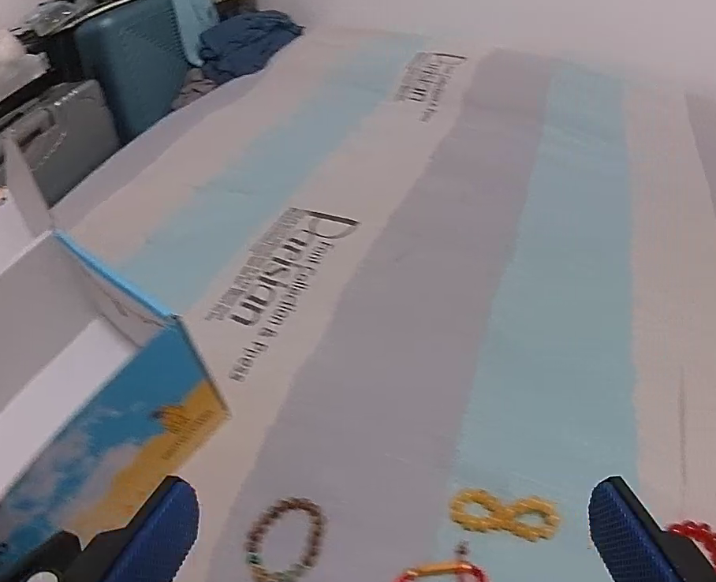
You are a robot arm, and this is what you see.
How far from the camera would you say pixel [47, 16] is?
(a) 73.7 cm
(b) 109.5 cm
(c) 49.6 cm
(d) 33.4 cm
a
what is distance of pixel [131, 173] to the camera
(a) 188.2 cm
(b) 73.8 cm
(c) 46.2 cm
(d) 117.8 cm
b
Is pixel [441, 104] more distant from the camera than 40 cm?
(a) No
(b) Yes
b
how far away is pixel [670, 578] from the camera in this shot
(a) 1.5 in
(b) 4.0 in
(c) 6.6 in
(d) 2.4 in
d
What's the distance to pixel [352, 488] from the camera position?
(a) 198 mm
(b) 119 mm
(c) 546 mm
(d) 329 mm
d
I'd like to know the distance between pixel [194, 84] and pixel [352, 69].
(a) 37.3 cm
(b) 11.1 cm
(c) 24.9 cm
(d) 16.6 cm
a
